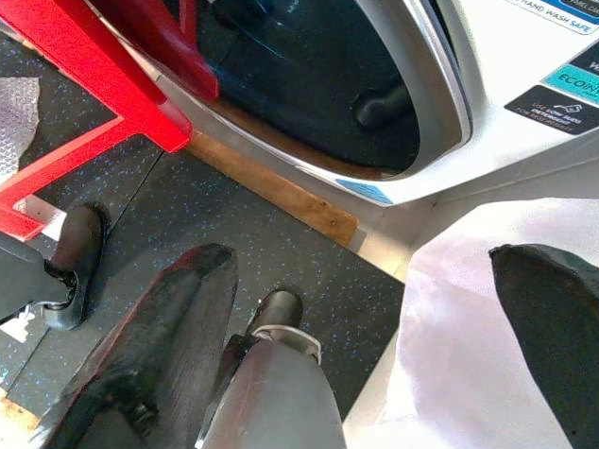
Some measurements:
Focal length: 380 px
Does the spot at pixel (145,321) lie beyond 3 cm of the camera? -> yes
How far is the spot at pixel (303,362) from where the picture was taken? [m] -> 0.292
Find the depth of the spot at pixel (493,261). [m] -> 0.103
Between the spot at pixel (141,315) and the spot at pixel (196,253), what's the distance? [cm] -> 2.3
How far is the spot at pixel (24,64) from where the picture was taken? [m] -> 0.657
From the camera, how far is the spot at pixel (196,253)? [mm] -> 86
